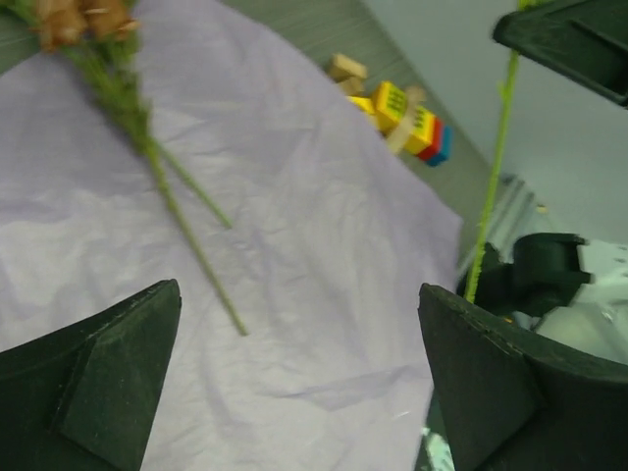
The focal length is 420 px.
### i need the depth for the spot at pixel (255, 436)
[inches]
~14.7in.

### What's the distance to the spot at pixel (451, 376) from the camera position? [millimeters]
~116mm.

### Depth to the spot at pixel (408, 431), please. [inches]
~17.9in.

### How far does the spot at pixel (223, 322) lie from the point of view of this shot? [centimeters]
~39.6cm.

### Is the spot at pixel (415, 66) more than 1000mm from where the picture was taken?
No.

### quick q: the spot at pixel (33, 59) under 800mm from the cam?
Yes.

